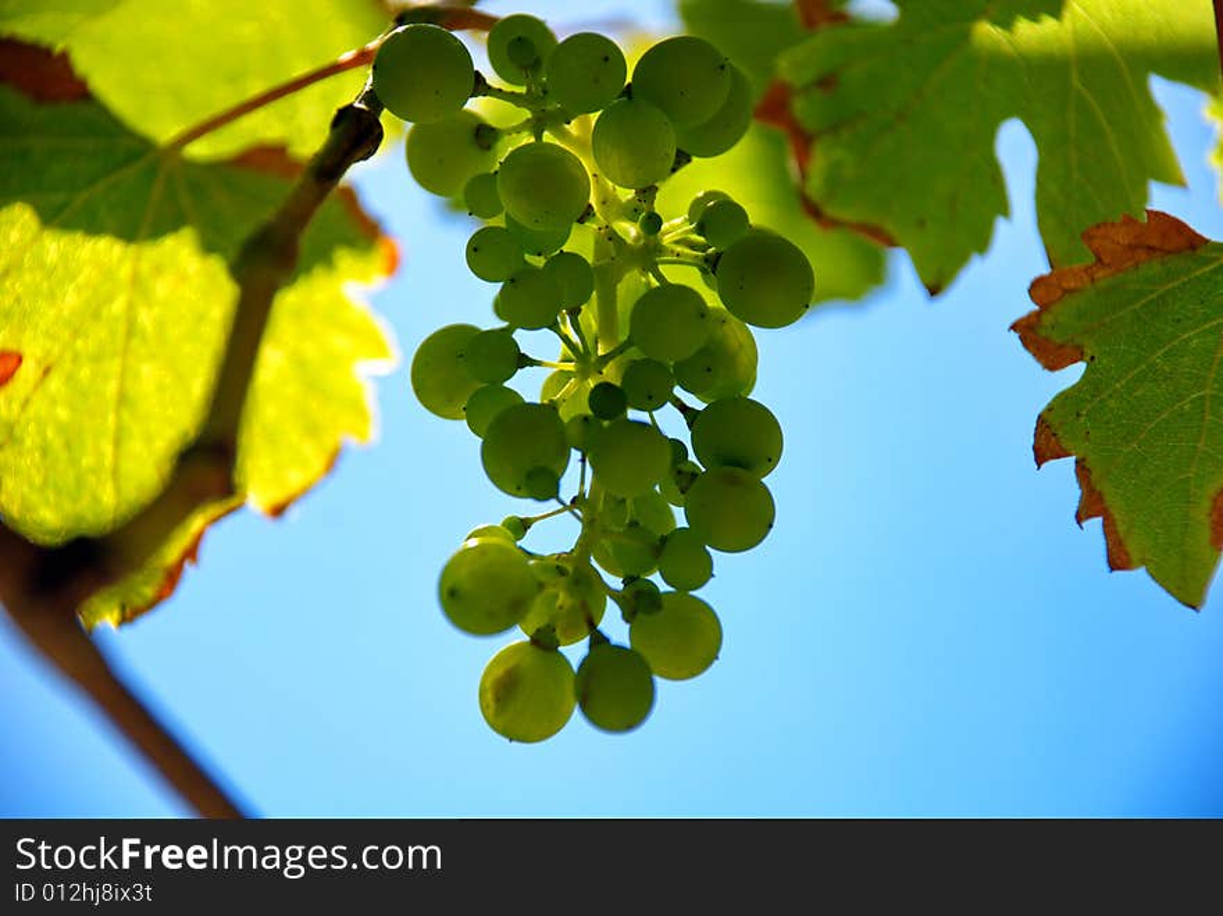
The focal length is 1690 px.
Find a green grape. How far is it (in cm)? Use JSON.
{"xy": [423, 74], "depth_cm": 25.1}
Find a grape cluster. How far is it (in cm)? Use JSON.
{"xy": [606, 360], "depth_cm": 26.0}
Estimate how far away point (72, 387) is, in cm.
33.2
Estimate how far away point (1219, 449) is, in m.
0.302
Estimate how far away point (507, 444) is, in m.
0.248
